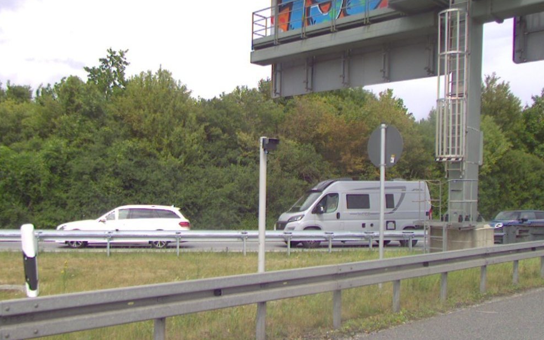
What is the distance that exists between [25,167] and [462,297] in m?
23.0

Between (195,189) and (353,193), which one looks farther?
(195,189)

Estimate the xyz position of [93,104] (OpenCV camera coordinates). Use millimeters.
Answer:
(-9758, -3458, 29294)

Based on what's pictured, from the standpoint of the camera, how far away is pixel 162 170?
27.5 m

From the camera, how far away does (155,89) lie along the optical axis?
28.8m

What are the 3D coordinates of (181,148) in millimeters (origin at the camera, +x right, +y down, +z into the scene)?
(-4797, -1061, 28710)

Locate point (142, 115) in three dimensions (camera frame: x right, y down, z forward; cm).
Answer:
(-676, -275, 2816)

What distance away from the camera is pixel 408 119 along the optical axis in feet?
112

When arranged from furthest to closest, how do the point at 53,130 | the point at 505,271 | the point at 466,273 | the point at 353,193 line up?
the point at 53,130, the point at 353,193, the point at 505,271, the point at 466,273

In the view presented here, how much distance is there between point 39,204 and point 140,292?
19964 mm

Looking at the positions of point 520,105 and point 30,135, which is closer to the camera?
point 30,135

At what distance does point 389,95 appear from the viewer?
1389 inches

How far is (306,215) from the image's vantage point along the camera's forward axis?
65.8 feet

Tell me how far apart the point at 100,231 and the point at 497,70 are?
3318cm

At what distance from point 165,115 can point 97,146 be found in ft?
12.5

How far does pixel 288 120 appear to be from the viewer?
3481 centimetres

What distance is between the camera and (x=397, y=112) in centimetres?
3420

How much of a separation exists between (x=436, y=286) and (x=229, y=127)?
23769mm

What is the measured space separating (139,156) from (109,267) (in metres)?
15.6

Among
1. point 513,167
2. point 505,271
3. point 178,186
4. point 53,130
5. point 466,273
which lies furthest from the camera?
point 513,167

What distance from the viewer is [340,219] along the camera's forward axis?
67.0 feet

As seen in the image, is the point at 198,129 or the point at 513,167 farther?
the point at 513,167

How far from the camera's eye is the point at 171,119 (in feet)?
95.4
